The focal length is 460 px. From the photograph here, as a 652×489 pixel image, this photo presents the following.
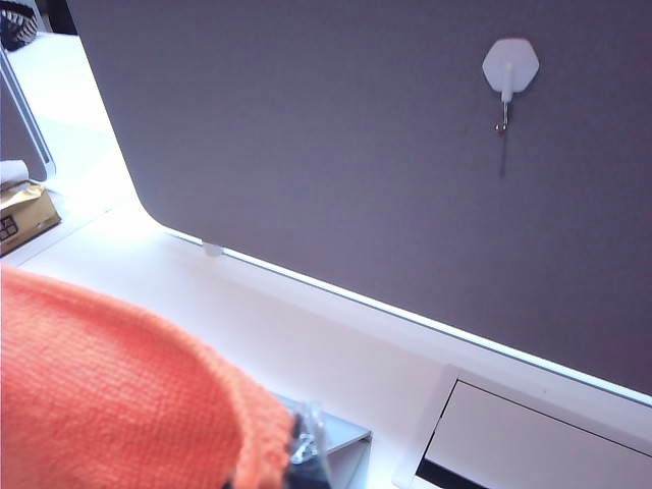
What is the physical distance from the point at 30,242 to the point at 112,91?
0.875 ft

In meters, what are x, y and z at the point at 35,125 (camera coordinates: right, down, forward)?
(-0.422, -0.167, 0.661)

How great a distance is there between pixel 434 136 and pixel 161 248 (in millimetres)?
392

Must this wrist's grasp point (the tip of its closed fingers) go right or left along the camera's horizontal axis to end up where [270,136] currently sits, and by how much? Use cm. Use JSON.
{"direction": "left", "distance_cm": 4.4}

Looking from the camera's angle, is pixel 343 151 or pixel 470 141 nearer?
pixel 470 141

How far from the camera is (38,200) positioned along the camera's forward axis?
1.975 feet

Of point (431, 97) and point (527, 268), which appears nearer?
point (431, 97)

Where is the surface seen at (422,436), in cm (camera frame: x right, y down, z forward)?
(6.9, 14.9, 35.7)

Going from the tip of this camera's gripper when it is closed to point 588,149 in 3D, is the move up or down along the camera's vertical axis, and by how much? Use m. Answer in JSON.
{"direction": "up", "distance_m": 0.093}

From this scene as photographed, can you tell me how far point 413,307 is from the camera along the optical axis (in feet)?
1.413

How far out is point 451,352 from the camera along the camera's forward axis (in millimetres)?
420

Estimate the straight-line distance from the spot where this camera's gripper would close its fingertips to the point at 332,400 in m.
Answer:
0.308

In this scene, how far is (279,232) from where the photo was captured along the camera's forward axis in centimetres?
46.8

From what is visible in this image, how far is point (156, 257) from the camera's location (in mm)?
564

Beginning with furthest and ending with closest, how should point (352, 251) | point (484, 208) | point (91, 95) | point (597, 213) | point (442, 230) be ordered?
point (91, 95)
point (352, 251)
point (442, 230)
point (484, 208)
point (597, 213)

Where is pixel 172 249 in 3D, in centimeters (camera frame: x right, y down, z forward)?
(-19.8, 0.8, 57.6)

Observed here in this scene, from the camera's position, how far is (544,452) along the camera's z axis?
34.1 cm

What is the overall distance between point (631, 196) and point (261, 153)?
28.3cm

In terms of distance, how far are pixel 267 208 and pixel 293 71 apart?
14.6cm

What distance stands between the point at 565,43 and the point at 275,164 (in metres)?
0.244

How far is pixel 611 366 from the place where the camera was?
35.6 centimetres

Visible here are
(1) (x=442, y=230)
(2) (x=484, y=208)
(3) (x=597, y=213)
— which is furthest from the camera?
(1) (x=442, y=230)

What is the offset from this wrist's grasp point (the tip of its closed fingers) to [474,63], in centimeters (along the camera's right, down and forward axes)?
(9.5, -14.5, 18.4)

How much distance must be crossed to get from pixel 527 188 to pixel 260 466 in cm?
28.0

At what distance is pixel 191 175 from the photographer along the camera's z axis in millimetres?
489

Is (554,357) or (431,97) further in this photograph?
(554,357)

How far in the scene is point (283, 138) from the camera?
1.284 feet
